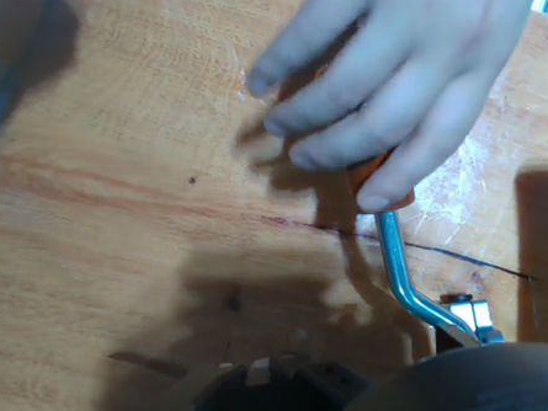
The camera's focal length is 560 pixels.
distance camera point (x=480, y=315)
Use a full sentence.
The distance from the camera to point (x=480, y=315) is 0.353 meters.
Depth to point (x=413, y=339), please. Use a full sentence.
From the viewpoint of this photo, point (x=413, y=339) is 0.367 meters away.
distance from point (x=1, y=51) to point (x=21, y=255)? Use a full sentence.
The distance of point (x=1, y=51) from point (x=21, y=255) is about 0.135 meters.
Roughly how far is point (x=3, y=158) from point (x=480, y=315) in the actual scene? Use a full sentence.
The direct distance between point (x=3, y=158) and point (x=480, y=315) works out to 0.334 meters.
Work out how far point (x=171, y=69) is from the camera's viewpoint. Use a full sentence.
The depth at point (x=171, y=69) is 0.378 meters.
